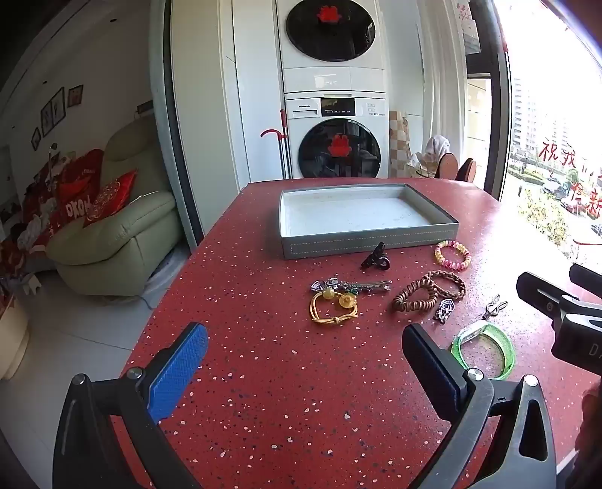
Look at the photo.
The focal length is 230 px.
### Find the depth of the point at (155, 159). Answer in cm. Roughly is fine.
114 centimeters

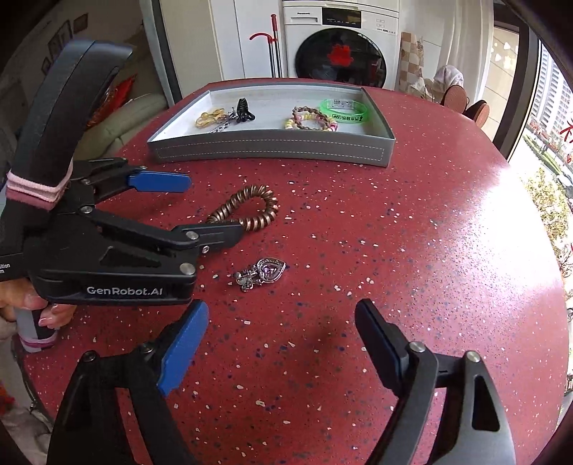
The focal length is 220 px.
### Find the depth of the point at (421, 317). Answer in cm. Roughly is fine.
12 centimeters

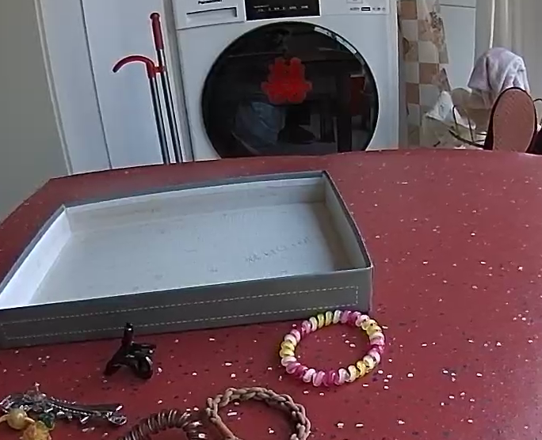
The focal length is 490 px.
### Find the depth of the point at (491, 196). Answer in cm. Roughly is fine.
53 centimeters

